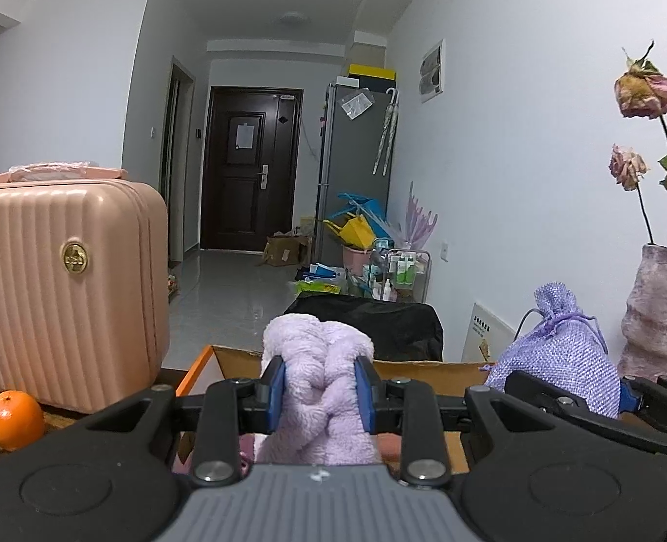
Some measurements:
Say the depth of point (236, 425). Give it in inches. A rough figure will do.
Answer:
Roughly 3 in
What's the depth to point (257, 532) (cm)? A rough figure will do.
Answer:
Roughly 4 cm
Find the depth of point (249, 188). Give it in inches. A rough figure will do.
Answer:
Roughly 175 in
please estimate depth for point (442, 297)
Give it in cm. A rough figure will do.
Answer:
Roughly 175 cm
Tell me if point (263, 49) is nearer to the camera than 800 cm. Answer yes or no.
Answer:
Yes
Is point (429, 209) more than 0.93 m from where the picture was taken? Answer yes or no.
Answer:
Yes
